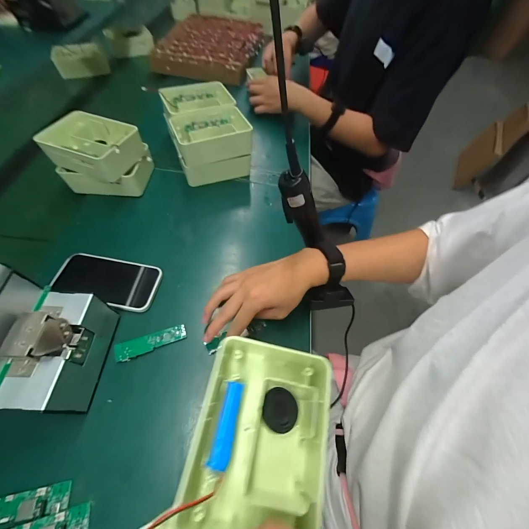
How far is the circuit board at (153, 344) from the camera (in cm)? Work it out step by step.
Edge pixels: (114, 355), (186, 332)
True size across the line of sight ≈ 10.6 cm
Size in pixels = √((186 - 114)² + (355 - 332)²) = 76 px
Focal length ≈ 250 px
Distance from the camera = focal length · true size / size in pixels = 250 · 10.6 / 76 = 34.9 cm
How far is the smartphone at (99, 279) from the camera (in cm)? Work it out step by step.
Edge pixels: (56, 273), (155, 292)
True size across the line of sight ≈ 15.6 cm
Size in pixels = √((155 - 56)² + (292 - 273)²) = 101 px
Distance from the camera = focal length · true size / size in pixels = 250 · 15.6 / 101 = 38.6 cm
